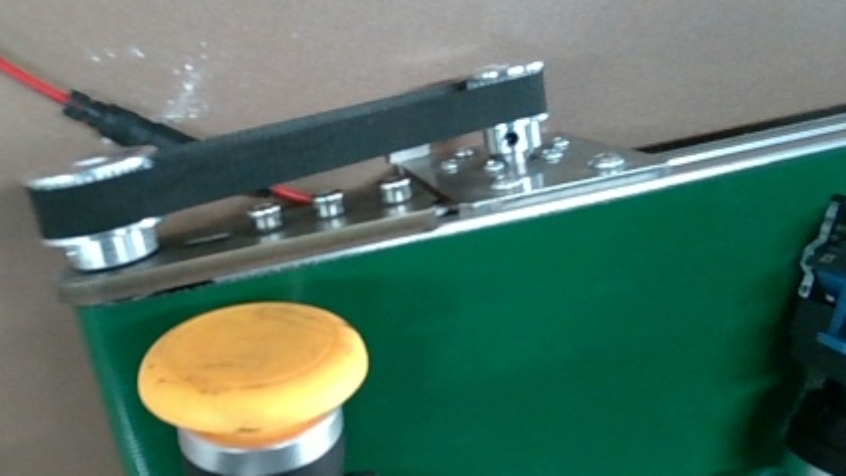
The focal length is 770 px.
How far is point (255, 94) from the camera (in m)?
0.22
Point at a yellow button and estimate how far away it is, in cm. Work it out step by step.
Pixel: (243, 375)
Edge pixels: (140, 375), (365, 375)
Apparent size = 365 - 140 = 225 px
True size: about 3.7 cm
Depth = focal length * true size / apparent size = 770 * 3.7 / 225 = 12.7 cm
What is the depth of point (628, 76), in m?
0.23
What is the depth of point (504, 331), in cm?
17.2
